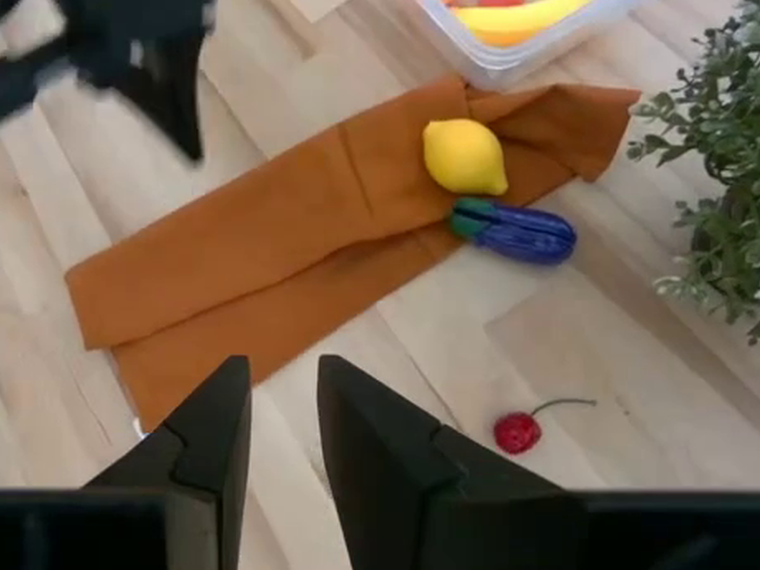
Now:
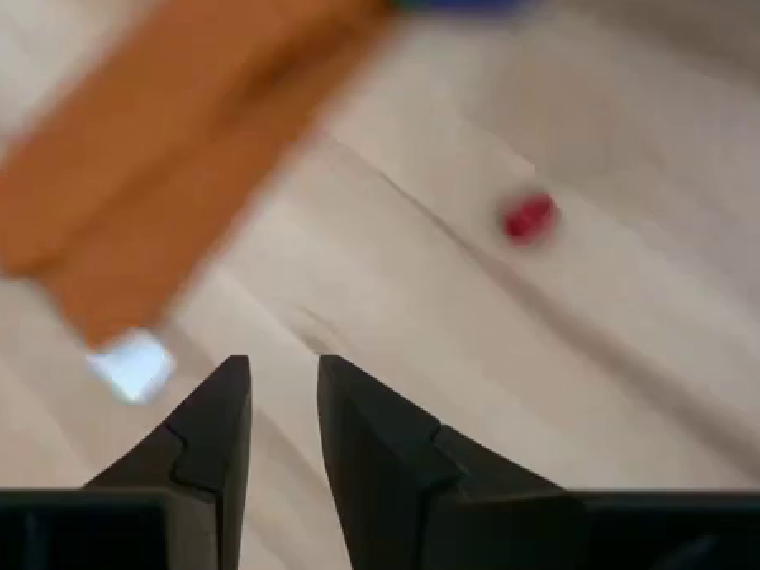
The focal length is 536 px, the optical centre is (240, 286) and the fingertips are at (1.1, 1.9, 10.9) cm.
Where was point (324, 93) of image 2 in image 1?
[384, 280]
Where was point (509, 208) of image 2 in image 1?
[503, 414]
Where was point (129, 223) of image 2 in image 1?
[201, 332]
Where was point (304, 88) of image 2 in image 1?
[371, 272]
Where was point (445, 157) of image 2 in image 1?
[463, 358]
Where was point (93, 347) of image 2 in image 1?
[144, 422]
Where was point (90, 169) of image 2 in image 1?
[181, 279]
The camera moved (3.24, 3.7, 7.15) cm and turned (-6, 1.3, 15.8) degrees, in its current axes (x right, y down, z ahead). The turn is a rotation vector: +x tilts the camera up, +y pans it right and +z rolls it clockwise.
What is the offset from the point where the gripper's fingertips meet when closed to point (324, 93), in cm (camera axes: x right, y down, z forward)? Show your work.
In image 1: (384, 280)
Lens distortion: small
Without the rotation = (384, 280) rotated by (6, -1.3, -15.8) degrees = (358, 187)
Parallax in y = 187 - 93 = 94 px
Pixels from centre = 187 - 286 = -99 px
Depth = (focal length * move down - pixels from centre * move ahead) / parallax = (536 * 3.7 - (-99) * 7.15) / 94 = (1983.2 - (-707.85)) / 94 = 2691.05 / 94 = 28.6 cm
Right of the camera = (x - centre x) * depth / focal length = (324 - 240) * 28.6 / 536 = 4.5 cm
Down from the camera = (y - centre y) * depth / focal length = (93 - 286) * 28.6 / 536 = -10.3 cm
From the fingertips = (right, down, depth) - fingertips = (4.5, -10.3, 28.6) - (1.1, 1.9, 10.9) = (3.4, -12.2, 17.7) cm
Between the fingers? no
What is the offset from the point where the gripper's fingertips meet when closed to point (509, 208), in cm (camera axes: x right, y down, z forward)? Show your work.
In image 1: (503, 414)
Lens distortion: small
Without the rotation = (503, 414) rotated by (6, -1.3, -15.8) degrees = (502, 283)
Parallax in y = 283 - 208 = 75 px
Pixels from centre = 283 - 286 = -3 px
Depth = (focal length * move down - pixels from centre * move ahead) / parallax = (536 * 3.7 - (-3) * 7.15) / 75 = (1983.2 - (-21.45)) / 75 = 2004.65 / 75 = 26.7 cm
Right of the camera: about 13.5 cm
Down from the camera: about -4.0 cm
From the fingertips = (right, down, depth) - fingertips = (13.5, -4.0, 26.7) - (1.1, 1.9, 10.9) = (12.4, -5.9, 15.8) cm
Between the fingers? no
